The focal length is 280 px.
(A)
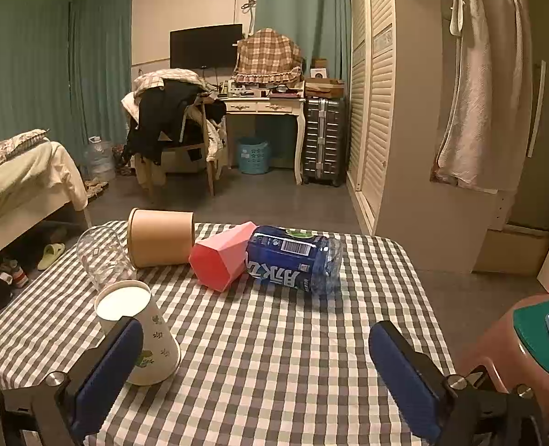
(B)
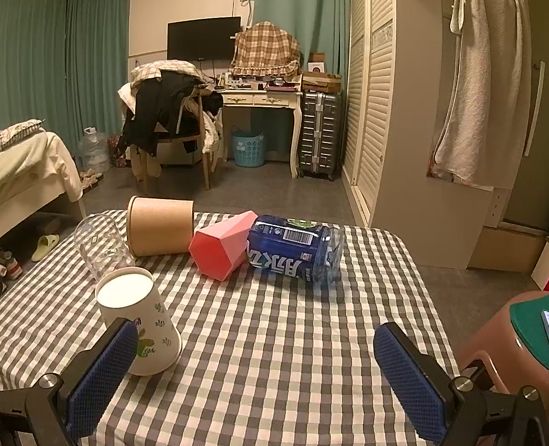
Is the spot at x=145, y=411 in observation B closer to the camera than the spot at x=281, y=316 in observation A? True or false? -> true
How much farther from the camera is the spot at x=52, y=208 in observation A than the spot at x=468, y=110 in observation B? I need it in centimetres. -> 30.8 cm
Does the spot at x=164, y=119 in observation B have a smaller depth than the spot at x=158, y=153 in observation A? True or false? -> true
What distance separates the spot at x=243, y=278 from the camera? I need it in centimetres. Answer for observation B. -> 34.4 cm
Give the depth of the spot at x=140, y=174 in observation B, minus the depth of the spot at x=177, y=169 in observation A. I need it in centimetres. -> -46.9 cm
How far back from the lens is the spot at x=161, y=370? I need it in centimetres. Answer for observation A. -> 21.3 cm
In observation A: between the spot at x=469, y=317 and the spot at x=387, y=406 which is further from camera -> the spot at x=469, y=317
